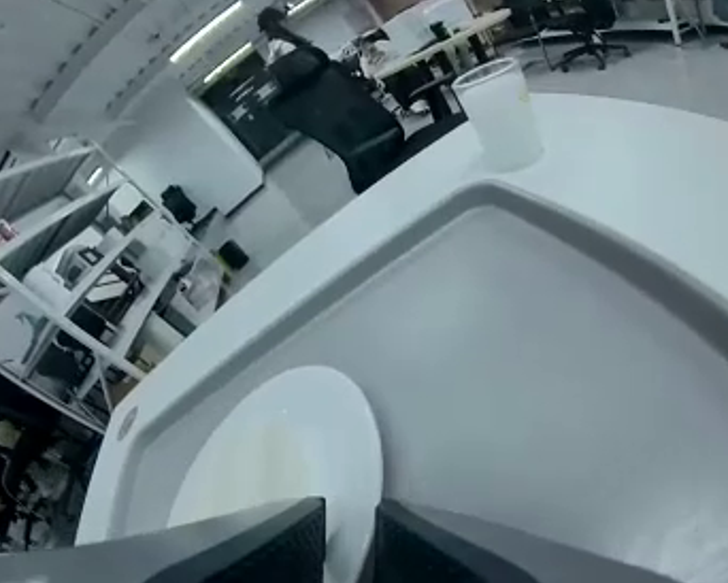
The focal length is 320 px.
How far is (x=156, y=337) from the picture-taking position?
159.1cm

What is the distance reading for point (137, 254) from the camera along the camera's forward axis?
7.127 feet

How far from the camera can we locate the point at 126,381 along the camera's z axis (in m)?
1.325

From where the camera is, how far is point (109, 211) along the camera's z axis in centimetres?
236.5

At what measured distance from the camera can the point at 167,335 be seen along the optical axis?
5.477ft

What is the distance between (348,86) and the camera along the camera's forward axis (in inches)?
51.38

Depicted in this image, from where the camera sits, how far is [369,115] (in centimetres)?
130.0

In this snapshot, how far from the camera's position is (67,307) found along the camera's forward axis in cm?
114.9

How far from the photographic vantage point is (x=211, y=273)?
252.8cm
